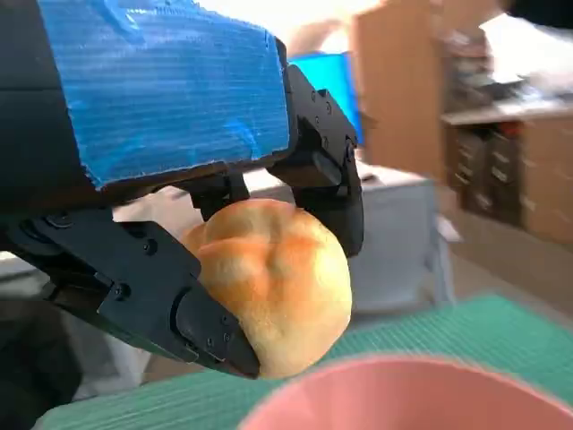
* **pixel 502,124 → the blue tape at 161,80 length:** 3.04 m.
* **viewer distance to the blue tape at 161,80:** 0.06 m.
* **pixel 476,375 z-depth:** 0.22 m.
* **pixel 390,149 range from camera:** 3.66 m.
* **pixel 496,57 observed depth:** 2.69 m.
* **closest between pixel 396,29 and pixel 471,259:** Pixel 471,259.
* **3D distance between pixel 396,29 and pixel 471,259:** 2.36 m.
